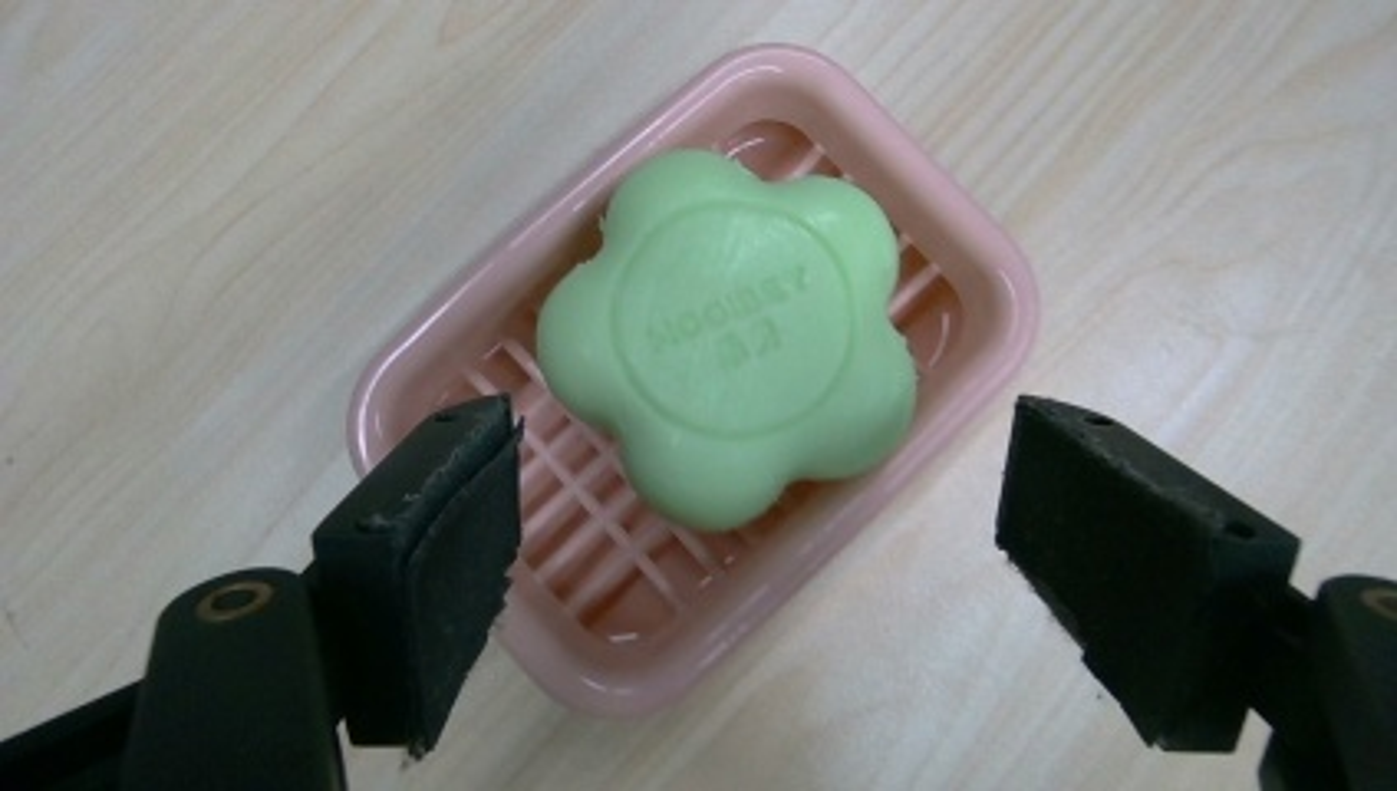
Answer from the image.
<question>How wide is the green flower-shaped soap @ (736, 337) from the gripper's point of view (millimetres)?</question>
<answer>61 mm</answer>
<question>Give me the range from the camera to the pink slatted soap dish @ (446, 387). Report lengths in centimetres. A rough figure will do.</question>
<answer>14 cm</answer>
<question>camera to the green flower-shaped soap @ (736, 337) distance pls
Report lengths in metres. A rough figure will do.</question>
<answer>0.11 m</answer>
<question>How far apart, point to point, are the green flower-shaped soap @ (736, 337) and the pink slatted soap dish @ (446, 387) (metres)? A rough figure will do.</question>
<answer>0.06 m</answer>
